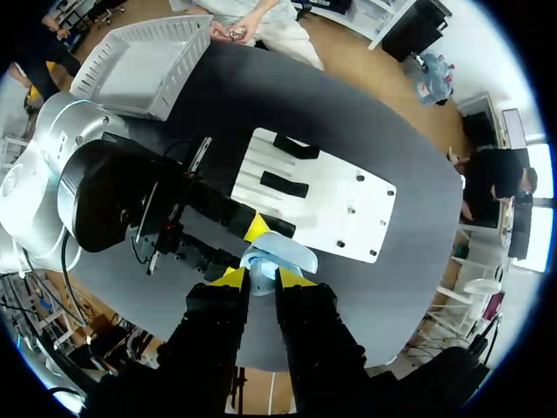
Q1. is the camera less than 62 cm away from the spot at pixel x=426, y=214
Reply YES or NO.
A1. YES

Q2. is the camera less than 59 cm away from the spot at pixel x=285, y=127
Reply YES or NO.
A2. YES

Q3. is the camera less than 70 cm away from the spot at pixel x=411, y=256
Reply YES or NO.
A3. YES

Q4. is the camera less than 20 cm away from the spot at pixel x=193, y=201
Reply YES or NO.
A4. YES

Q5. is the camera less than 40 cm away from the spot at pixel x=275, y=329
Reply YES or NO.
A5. YES

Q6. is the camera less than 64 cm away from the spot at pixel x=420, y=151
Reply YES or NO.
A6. YES

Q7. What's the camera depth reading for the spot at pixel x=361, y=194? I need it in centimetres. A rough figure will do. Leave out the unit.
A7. 30

